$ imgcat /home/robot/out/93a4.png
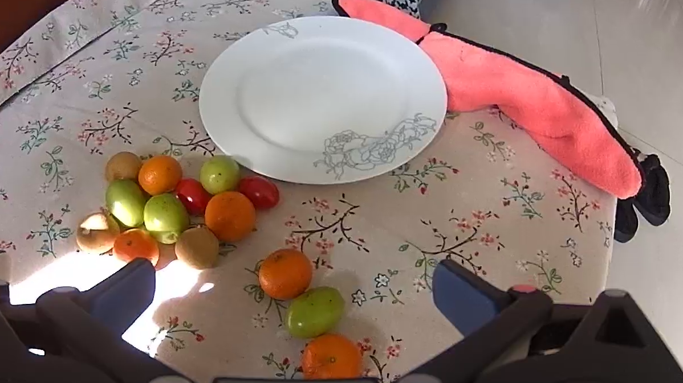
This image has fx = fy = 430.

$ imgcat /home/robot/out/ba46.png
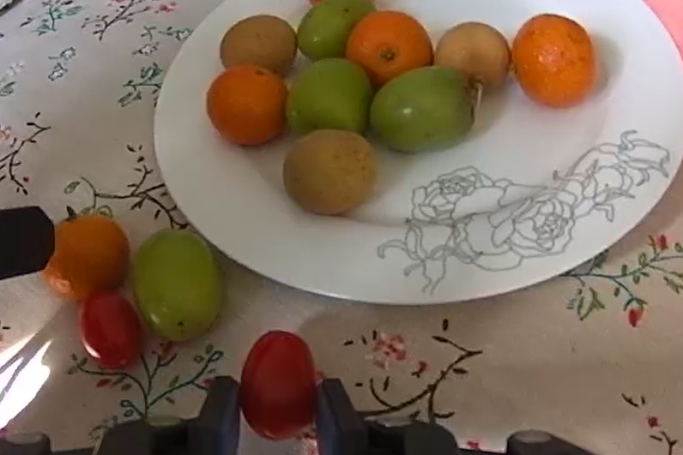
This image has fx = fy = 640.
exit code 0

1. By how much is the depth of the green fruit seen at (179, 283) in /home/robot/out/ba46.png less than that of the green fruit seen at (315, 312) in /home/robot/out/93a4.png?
1.5 in.
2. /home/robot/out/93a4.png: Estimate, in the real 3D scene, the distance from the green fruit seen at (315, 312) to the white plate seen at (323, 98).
Approx. 7.5 in.
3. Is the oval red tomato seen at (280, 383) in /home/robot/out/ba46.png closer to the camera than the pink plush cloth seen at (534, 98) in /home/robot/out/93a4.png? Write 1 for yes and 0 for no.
1
